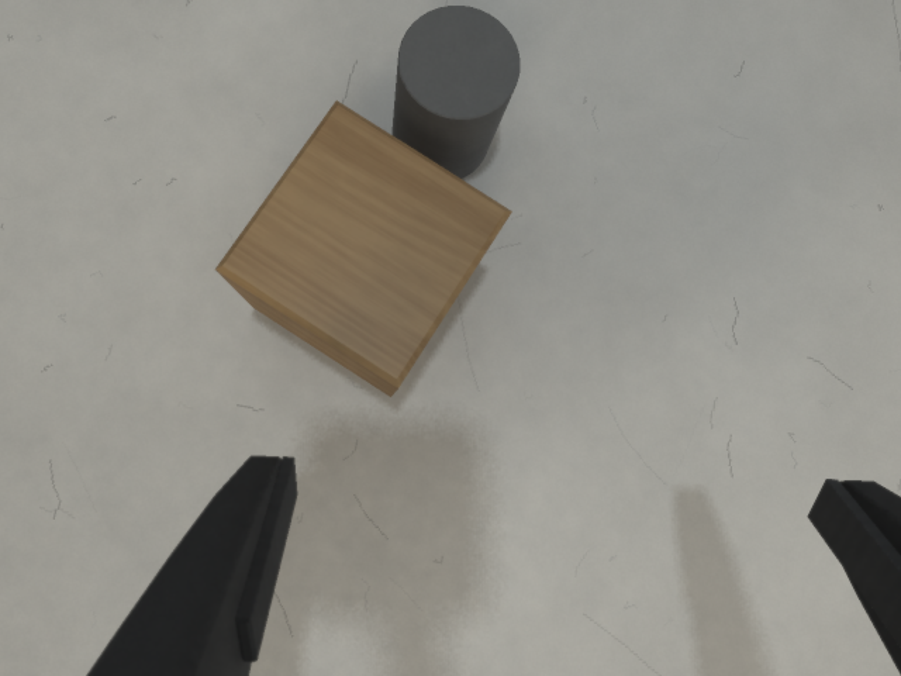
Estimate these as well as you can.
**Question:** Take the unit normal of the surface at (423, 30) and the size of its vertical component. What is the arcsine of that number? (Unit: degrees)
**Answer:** 90

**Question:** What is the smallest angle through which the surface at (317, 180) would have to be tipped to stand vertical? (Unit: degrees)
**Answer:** 90

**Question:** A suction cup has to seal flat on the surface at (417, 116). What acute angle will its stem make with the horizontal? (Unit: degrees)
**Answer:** 0

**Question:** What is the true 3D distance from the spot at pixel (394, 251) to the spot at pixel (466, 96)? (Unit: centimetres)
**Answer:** 4.8

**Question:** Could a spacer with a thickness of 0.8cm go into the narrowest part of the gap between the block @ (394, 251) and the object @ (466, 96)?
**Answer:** Yes.

